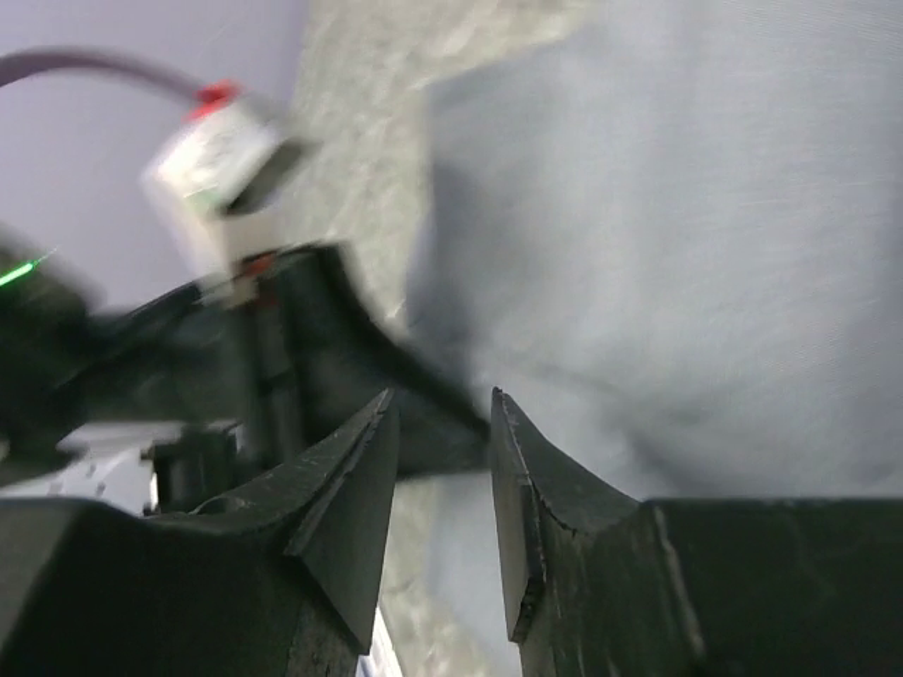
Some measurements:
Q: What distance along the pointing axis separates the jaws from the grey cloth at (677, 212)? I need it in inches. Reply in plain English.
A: Roughly 2.6 in.
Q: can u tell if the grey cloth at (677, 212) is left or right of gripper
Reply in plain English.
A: Looks like right.
